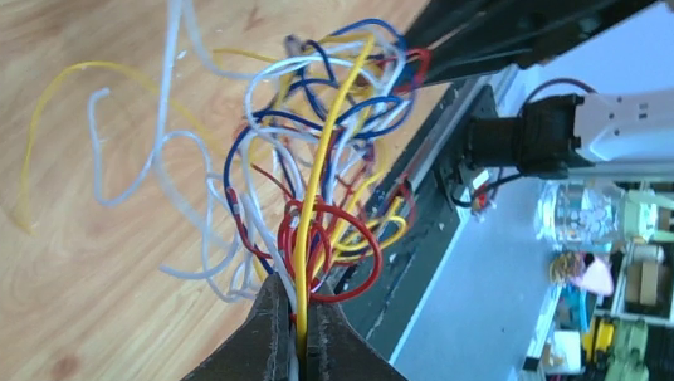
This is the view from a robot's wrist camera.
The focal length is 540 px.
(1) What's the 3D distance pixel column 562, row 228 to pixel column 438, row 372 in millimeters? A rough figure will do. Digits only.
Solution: 466
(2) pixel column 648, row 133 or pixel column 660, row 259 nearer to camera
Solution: pixel column 648, row 133
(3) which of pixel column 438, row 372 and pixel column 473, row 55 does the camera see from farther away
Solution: pixel column 438, row 372
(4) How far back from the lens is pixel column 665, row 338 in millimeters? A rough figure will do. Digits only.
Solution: 4180
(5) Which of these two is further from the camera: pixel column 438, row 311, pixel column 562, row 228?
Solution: pixel column 562, row 228
